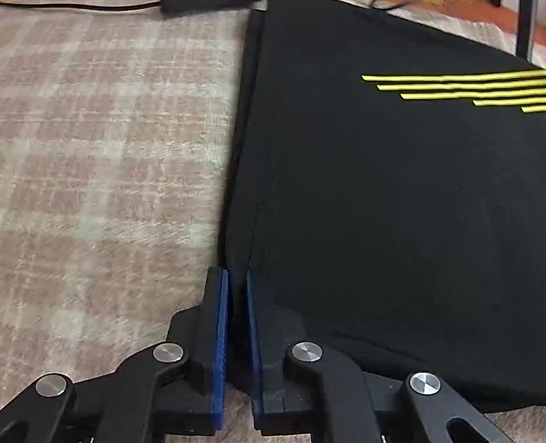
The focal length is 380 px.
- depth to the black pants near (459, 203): 16.1 centimeters
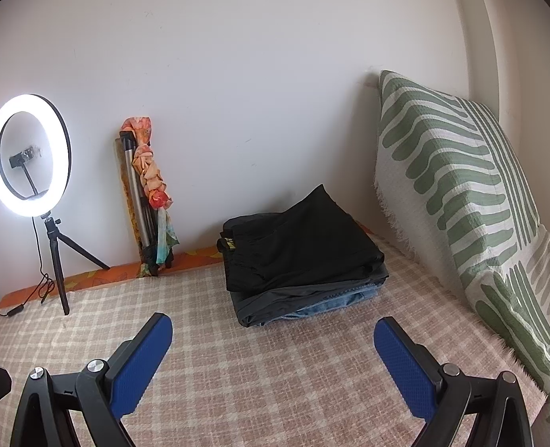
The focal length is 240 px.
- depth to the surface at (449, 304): 34.4 centimeters
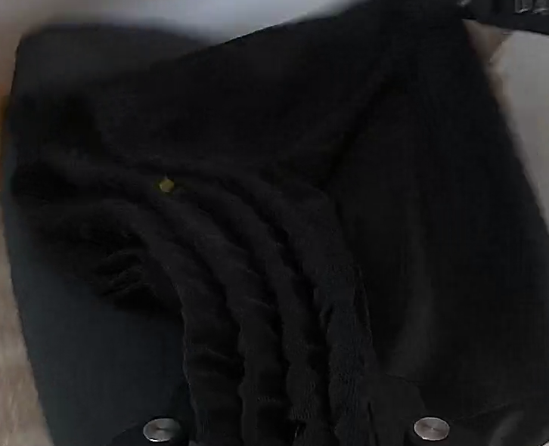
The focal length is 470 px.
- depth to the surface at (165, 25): 28.6 centimeters
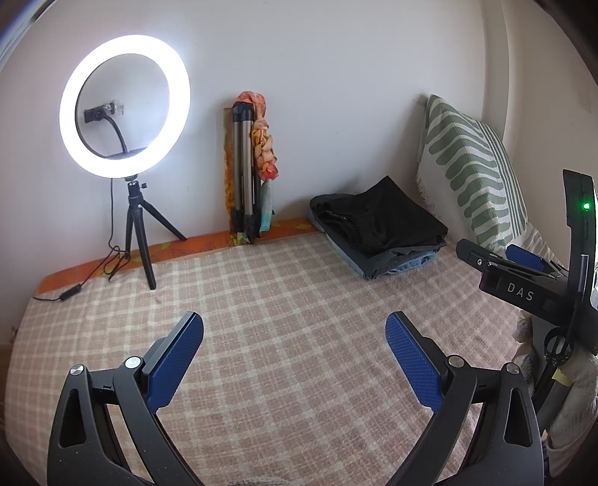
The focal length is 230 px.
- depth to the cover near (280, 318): 35.1 centimeters
